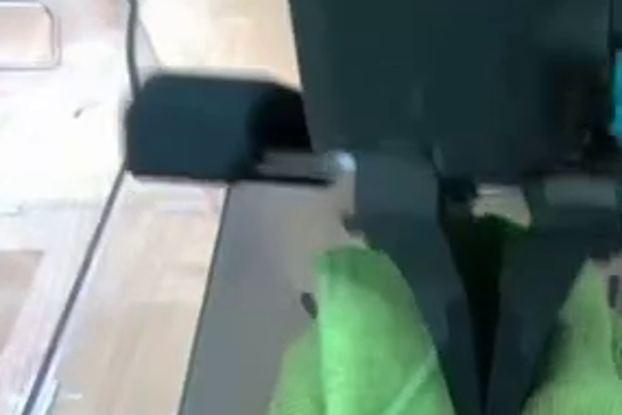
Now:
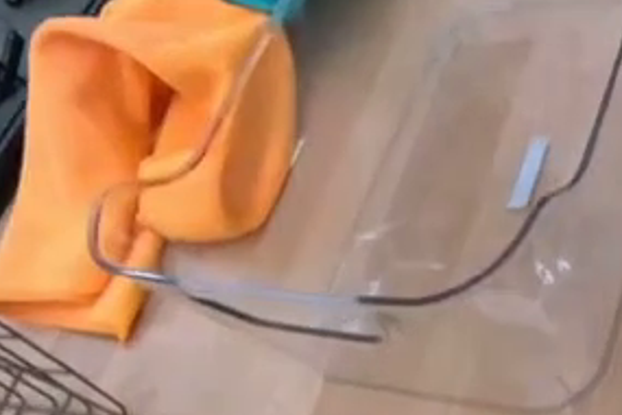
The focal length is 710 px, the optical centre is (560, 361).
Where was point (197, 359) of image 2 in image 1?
out of view
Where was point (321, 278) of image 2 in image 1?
out of view
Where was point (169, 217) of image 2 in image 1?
out of view
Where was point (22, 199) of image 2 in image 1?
out of view
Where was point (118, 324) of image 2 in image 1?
out of view
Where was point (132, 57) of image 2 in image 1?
out of view
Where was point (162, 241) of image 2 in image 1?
out of view
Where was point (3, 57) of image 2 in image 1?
out of view
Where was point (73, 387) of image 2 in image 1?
out of view
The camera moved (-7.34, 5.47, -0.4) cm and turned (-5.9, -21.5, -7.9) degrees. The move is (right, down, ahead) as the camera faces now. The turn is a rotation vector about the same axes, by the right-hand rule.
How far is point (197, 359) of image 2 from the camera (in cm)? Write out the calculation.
Match in image 1: out of view, so can't triangulate
Depth by eye: about 35.2 cm
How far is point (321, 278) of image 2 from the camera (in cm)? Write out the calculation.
Match in image 1: out of view, so can't triangulate
Depth by eye: about 35.1 cm
